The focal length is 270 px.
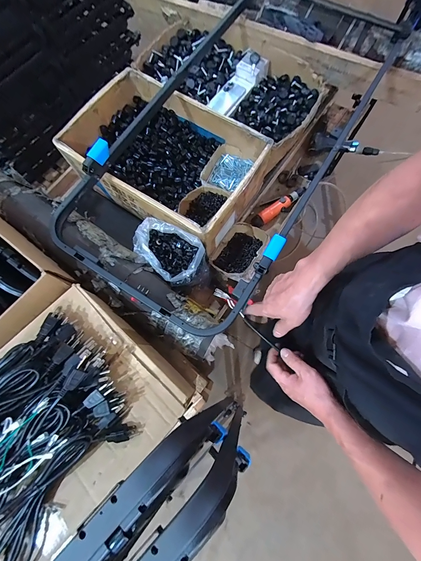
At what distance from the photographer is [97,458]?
0.480 meters

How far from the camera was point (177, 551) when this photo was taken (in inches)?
12.41

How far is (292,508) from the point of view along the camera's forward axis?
52.47 inches

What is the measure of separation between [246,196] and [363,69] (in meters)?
0.572

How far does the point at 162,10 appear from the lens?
3.176 ft

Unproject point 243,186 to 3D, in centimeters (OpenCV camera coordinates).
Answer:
(8.6, -24.3, 68.4)

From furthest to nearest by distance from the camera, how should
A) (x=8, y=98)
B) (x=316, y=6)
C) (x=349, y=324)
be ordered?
(x=8, y=98) > (x=316, y=6) > (x=349, y=324)

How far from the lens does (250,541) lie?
49.12 inches

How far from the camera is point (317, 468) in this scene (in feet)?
4.552

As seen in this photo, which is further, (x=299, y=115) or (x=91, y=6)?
(x=91, y=6)

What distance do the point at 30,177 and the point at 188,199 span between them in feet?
4.909

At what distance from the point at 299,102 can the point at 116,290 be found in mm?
855

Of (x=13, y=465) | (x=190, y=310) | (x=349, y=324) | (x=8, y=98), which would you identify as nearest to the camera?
(x=349, y=324)

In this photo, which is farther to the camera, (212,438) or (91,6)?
(91,6)

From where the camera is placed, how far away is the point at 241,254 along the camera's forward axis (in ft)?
2.658

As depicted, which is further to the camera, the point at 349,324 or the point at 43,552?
the point at 43,552

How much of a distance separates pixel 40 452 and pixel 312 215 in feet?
5.362

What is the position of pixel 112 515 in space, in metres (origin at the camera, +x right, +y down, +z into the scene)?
(-0.120, 0.287, 0.324)

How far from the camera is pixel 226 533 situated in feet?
4.071

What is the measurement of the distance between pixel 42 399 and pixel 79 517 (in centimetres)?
20.5

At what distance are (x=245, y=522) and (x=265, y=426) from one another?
1.527ft

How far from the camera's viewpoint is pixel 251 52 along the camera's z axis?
3.001 feet

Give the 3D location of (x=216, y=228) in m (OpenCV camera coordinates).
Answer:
(0.014, -0.133, 0.677)
